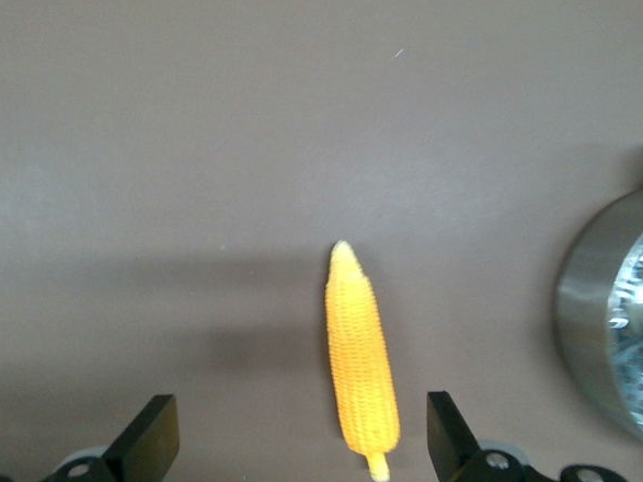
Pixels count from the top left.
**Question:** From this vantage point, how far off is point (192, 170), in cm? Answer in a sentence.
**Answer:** The distance from the camera to point (192, 170) is 37.2 cm.

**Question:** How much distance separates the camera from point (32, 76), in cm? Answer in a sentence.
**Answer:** The camera is separated from point (32, 76) by 37.2 cm.

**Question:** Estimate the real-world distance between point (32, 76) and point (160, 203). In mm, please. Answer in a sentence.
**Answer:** Going straight from point (32, 76) to point (160, 203) covers 156 mm.

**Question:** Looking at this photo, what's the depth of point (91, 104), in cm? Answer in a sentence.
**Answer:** Relative to the camera, point (91, 104) sits at a depth of 37.2 cm.

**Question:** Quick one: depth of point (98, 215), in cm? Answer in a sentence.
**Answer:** Looking through the camera, point (98, 215) is about 37.5 cm away.

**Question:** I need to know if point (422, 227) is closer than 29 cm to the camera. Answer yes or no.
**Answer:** No.

